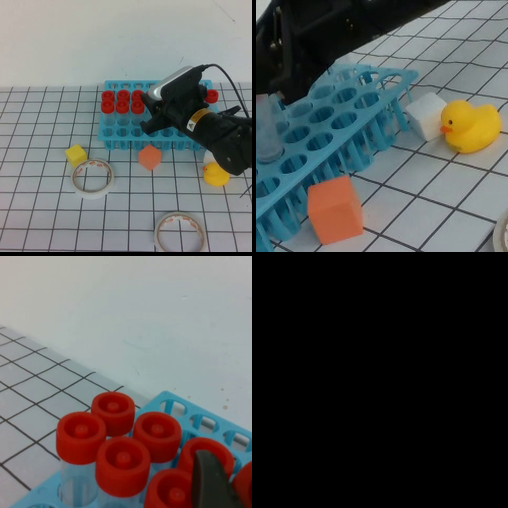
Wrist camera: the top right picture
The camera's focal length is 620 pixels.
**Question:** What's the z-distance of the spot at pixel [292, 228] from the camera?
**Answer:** Close to 51.5 cm.

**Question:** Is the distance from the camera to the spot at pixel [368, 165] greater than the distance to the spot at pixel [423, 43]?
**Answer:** No.

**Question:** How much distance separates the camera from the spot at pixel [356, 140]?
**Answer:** The depth is 55.4 cm.

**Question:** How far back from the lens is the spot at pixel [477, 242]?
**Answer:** 44.4 cm, roughly.

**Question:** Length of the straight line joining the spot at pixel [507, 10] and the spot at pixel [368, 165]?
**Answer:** 30.0 cm

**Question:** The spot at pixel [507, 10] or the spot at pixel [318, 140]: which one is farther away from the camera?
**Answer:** The more distant is the spot at pixel [507, 10].

